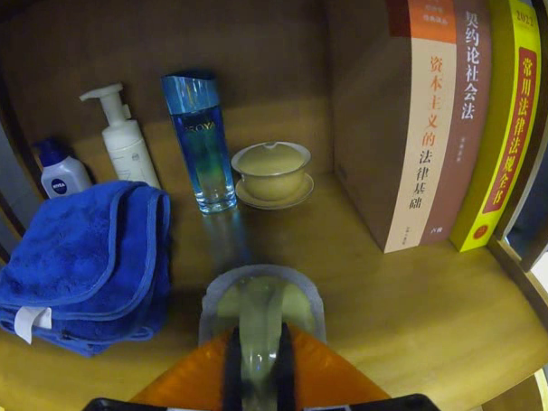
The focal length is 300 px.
How wide is the blue bottle at (x=202, y=143), so I know how far to open the claw? Answer: It measures about 50 millimetres.
Which of the desk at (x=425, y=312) and the small bottle at (x=61, y=170) is at the front, depth-wise? Answer: Going with the desk.
distance from the lidded bowl at (x=271, y=173) to the small bottle at (x=61, y=170)? Answer: Around 271 millimetres.
How far is the pump bottle at (x=124, y=139) to the towel at (x=87, y=263)? Answer: Estimated: 186 millimetres.
What is the direct line distance between the blue bottle at (x=202, y=143) and the desk? Answer: Approximately 287 millimetres.
